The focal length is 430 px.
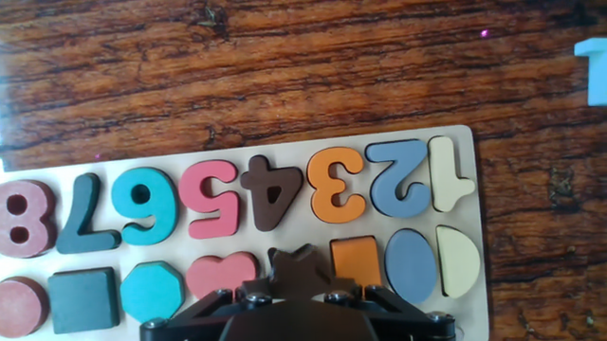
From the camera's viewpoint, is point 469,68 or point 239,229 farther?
point 469,68

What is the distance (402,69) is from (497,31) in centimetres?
6.5

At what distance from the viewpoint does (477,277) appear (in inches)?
10.17

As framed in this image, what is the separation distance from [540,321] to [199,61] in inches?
10.80

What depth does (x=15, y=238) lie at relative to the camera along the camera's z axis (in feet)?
0.790

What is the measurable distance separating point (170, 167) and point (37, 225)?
7.8 cm

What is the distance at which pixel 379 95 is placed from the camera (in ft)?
0.885

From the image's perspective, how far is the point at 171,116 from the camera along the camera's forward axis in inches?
10.29

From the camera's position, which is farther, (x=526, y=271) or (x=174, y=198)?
(x=526, y=271)

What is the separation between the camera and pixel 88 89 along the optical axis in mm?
258

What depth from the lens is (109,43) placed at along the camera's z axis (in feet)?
0.848

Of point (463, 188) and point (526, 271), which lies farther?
point (526, 271)

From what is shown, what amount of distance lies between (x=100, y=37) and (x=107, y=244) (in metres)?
0.123

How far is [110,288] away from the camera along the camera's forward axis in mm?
245

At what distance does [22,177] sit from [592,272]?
1.181ft

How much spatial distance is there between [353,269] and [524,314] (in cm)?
12.4

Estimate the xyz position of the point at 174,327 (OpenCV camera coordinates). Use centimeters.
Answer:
(-3.8, 4.6, 12.4)

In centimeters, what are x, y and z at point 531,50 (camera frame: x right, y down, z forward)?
(14.4, -7.4, 27.5)

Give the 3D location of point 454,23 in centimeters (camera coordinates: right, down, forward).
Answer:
(9.4, -9.0, 27.1)

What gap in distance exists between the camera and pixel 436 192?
0.257m

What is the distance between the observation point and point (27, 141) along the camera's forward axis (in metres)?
0.256
